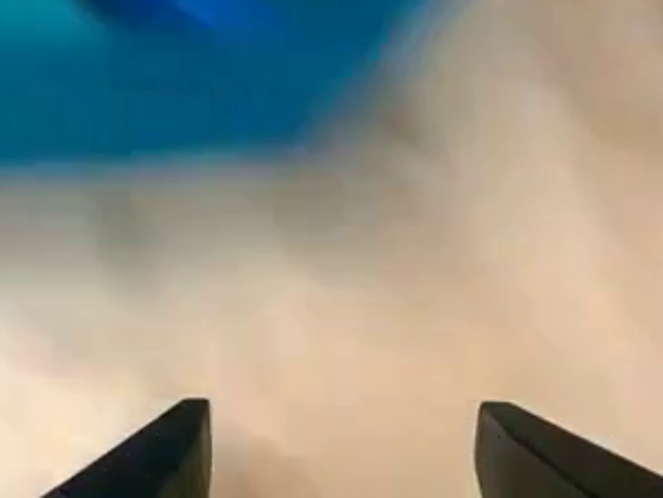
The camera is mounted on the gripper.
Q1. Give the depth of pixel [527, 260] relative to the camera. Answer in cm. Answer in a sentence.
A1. The distance between the lens and pixel [527, 260] is 21.5 centimeters.

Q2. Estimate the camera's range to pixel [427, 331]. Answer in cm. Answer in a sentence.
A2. The distance from the camera to pixel [427, 331] is 19.9 centimeters.

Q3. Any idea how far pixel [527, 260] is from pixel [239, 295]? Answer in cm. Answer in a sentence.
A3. Pixel [527, 260] and pixel [239, 295] sit about 8.4 centimeters from each other.

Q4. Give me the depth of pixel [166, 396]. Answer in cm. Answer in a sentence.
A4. The camera is separated from pixel [166, 396] by 17.6 centimeters.

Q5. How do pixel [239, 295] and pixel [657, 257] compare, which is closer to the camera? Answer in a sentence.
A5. Of pixel [239, 295] and pixel [657, 257], nearest the camera position is pixel [239, 295].

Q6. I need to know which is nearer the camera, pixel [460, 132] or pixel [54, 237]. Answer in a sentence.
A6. Between pixel [460, 132] and pixel [54, 237], the one more in the foreground is pixel [54, 237].

